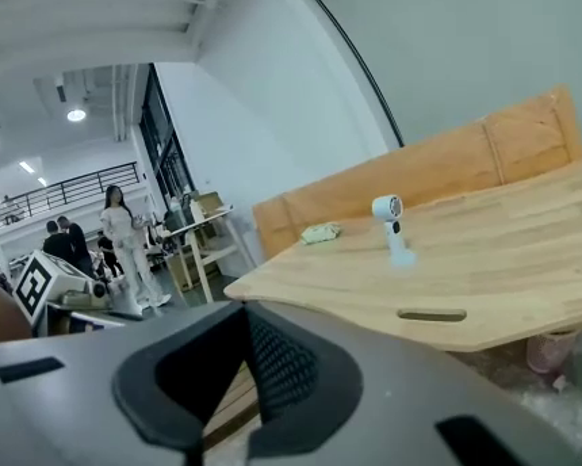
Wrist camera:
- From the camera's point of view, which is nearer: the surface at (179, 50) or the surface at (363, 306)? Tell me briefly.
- The surface at (363, 306) is closest.
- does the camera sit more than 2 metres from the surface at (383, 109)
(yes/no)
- no
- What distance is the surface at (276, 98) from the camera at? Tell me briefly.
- Depth: 1.24 metres.
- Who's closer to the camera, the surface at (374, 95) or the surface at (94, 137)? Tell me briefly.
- I'd say the surface at (374, 95).
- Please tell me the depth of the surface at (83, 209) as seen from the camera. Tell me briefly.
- The camera is 3.70 metres from the surface at (83, 209).
